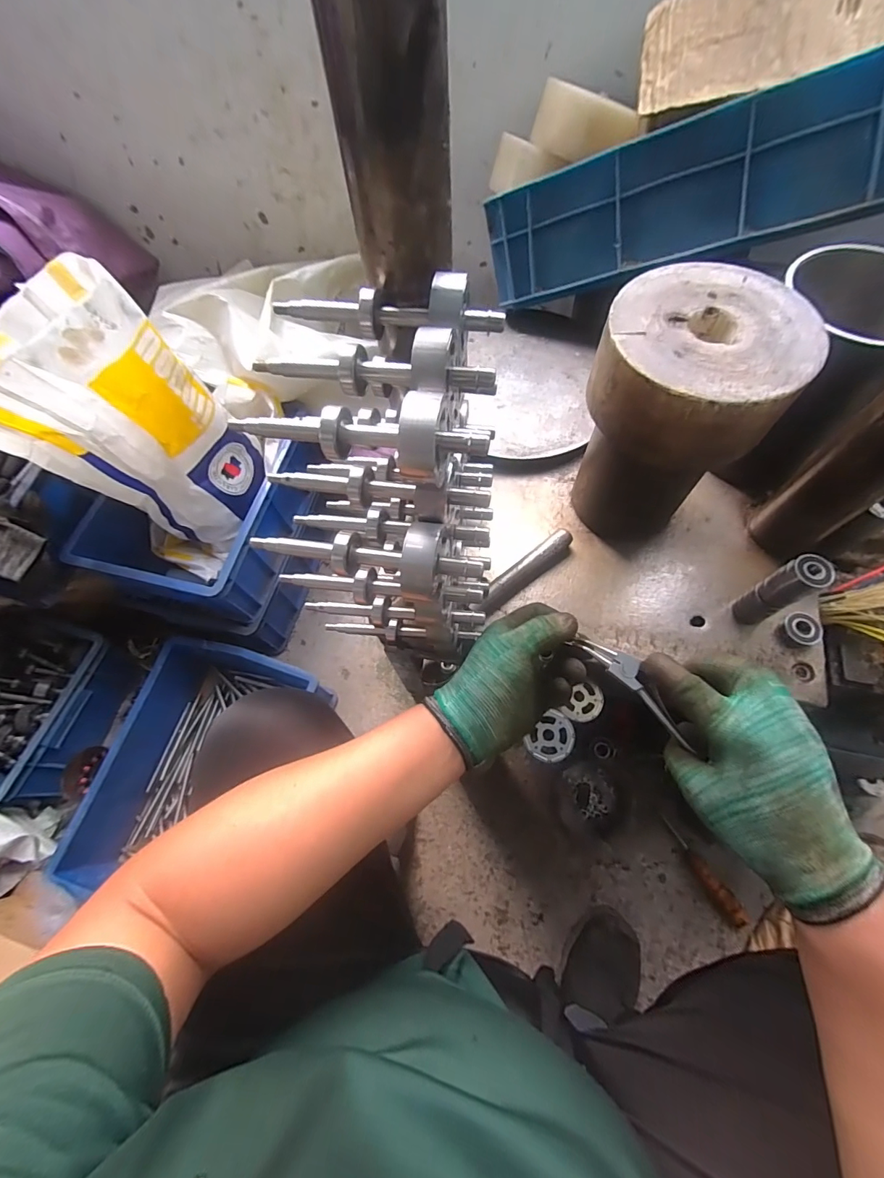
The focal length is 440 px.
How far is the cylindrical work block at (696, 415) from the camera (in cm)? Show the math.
Edges: (578, 517), (800, 295)
Real size ≈ 29.8 cm
Size in pixels = sqrt((800 - 578)^2 + (517 - 295)^2) = 314 px
Distance from the camera = focal length * real size / size in pixels = 440 * 29.8 / 314 = 41.8 cm
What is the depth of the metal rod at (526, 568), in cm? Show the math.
Edges: (481, 606), (571, 536)
Real size ≈ 12.4 cm
Size in pixels = sqrt((571 - 481)^2 + (606 - 536)^2) = 114 px
Distance from the camera = focal length * real size / size in pixels = 440 * 12.4 / 114 = 47.9 cm
